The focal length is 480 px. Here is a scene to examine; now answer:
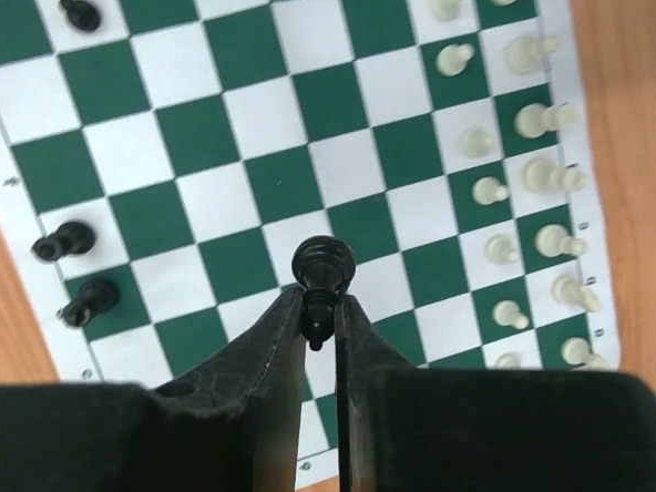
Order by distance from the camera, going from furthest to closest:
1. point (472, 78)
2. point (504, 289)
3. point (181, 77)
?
point (504, 289), point (472, 78), point (181, 77)

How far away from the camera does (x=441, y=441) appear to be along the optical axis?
0.101 feet

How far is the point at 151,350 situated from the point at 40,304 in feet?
0.21

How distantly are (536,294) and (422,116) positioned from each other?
134 millimetres

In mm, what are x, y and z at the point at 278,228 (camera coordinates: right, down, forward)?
(-28, -10, 269)

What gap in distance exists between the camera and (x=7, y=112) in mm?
241

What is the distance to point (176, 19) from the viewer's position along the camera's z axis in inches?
9.59

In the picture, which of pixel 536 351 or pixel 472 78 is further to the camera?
pixel 536 351

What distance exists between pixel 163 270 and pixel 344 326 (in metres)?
0.18

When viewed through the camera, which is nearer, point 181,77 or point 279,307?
point 279,307

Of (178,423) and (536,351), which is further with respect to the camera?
(536,351)

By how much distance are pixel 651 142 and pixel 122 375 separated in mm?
350

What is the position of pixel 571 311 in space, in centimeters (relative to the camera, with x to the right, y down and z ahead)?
(15.9, 4.3, 30.5)

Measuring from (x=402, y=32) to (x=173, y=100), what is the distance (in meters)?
0.13

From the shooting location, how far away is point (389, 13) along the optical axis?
0.26 meters

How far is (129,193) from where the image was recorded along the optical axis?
0.838 feet

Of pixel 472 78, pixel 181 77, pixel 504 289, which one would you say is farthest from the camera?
pixel 504 289

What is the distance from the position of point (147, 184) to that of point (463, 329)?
0.20m

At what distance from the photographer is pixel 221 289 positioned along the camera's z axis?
0.890 feet

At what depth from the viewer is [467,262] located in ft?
0.95

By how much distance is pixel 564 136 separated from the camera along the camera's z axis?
11.15 inches

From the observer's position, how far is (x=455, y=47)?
0.26m

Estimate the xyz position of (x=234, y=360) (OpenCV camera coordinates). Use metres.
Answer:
(-0.018, 0.022, 0.090)
